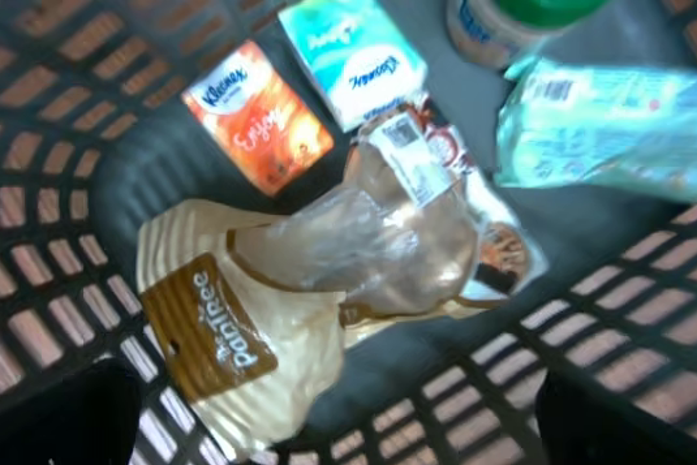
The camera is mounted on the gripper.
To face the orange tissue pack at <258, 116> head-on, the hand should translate 4 centimeters to the left and 3 centimeters up.
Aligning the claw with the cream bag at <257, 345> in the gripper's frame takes 4 centimeters to the left and 7 centimeters down.
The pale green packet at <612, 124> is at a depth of 24 centimeters.
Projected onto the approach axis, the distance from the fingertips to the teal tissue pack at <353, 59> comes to 18 centimeters.
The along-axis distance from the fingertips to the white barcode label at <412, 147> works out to 16 centimeters.
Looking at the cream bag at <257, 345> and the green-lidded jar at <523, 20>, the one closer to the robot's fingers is the cream bag.
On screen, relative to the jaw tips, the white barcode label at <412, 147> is higher.
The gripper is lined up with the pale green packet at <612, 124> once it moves 16 centimeters to the right and 2 centimeters up.
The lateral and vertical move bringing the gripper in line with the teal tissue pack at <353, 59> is 1 centimeter to the right and 6 centimeters up.
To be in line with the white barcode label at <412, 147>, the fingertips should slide 4 centimeters to the right.
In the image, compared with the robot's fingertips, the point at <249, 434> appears lower.
